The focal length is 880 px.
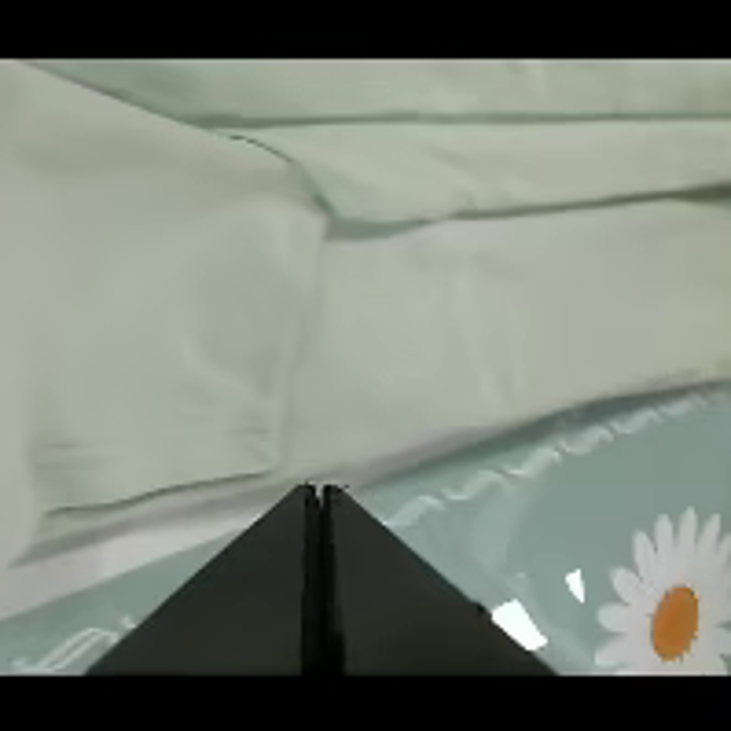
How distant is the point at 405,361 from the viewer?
343 mm

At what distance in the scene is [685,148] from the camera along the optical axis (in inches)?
16.51

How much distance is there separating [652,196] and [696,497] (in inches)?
6.00

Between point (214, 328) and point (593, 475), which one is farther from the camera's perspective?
point (593, 475)

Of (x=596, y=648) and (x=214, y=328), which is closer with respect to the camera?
(x=214, y=328)

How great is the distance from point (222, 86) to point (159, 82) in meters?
0.022

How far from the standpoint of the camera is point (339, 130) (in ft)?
1.044

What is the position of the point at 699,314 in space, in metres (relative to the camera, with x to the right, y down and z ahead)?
(0.165, -0.025, 0.442)

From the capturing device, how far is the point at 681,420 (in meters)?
0.439

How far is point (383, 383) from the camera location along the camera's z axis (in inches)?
13.30

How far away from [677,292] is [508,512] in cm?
14.3

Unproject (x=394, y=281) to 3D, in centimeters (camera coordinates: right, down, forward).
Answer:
(1.1, -3.2, 33.7)

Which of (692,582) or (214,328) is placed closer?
(214,328)

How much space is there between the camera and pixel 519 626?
0.386 meters

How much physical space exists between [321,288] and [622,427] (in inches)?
6.93

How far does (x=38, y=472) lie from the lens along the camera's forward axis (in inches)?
10.44

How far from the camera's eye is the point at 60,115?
263 millimetres

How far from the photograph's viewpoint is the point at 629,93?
39.7 centimetres

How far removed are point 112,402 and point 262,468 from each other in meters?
0.060

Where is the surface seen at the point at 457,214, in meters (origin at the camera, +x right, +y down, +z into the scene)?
(0.036, -0.060, 0.353)

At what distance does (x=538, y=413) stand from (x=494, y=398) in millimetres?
27
